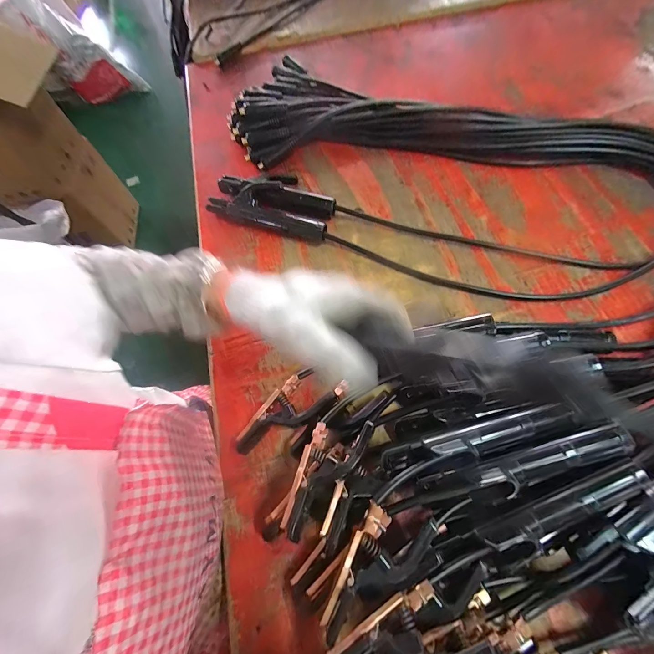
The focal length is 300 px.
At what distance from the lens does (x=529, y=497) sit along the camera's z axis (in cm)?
26.8

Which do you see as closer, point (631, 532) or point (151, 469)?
point (151, 469)

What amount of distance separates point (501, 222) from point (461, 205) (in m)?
0.065

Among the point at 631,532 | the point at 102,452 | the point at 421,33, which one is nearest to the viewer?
the point at 102,452

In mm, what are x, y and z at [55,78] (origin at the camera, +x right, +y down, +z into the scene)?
(-1636, -1501, 1794)

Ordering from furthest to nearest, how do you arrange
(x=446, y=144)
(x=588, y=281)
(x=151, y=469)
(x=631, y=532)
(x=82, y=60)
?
(x=82, y=60)
(x=446, y=144)
(x=588, y=281)
(x=631, y=532)
(x=151, y=469)

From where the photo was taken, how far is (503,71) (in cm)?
59.0

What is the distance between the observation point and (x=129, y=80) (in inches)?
78.28

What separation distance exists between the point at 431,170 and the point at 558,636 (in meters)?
0.589

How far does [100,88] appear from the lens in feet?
6.418

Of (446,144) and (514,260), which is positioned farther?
(446,144)

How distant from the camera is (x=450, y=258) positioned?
42.9 centimetres

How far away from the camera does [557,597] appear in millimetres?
252

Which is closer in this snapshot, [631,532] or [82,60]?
[631,532]

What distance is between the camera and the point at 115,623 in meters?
0.156

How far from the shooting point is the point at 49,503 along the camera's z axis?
145mm

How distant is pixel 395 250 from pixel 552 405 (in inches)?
10.60

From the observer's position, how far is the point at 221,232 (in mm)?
490

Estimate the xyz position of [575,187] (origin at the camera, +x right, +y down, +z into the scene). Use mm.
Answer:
(392, -219, 469)

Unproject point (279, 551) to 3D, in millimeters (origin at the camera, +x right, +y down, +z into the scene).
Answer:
(-47, 224, 297)

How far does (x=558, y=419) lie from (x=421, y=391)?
0.419 feet

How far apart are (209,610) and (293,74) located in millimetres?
840

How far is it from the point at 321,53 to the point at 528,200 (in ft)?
1.842
